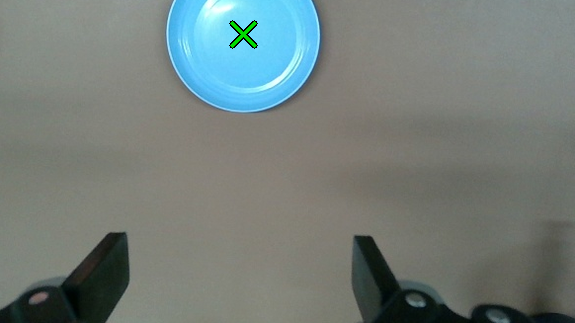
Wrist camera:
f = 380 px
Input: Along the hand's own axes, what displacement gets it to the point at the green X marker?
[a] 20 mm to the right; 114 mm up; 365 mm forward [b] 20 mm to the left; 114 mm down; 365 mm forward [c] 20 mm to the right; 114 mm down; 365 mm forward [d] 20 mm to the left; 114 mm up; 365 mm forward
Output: d
